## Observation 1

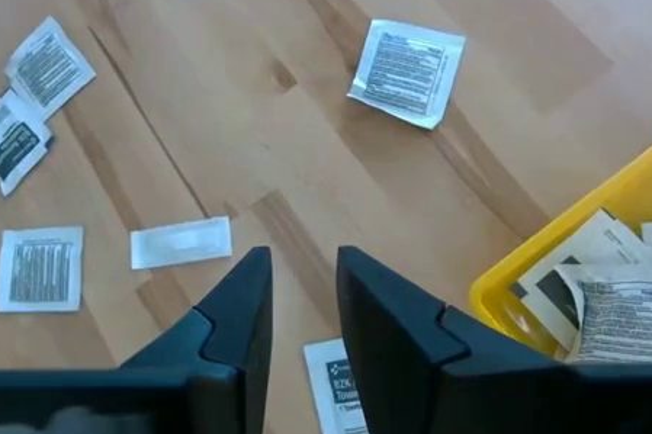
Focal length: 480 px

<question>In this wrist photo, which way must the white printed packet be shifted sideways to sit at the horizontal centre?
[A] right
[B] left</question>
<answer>[A]</answer>
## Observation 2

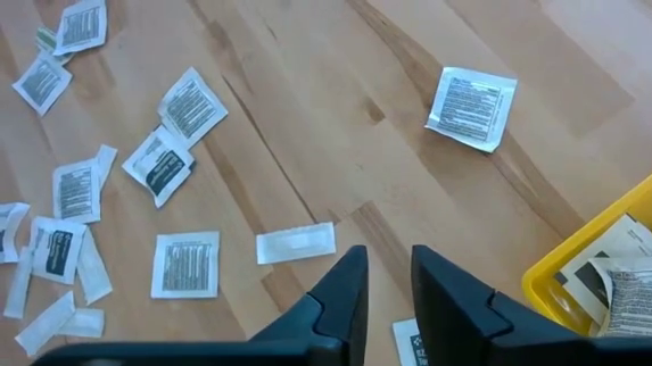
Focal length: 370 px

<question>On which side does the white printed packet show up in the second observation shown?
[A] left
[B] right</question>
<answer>[A]</answer>
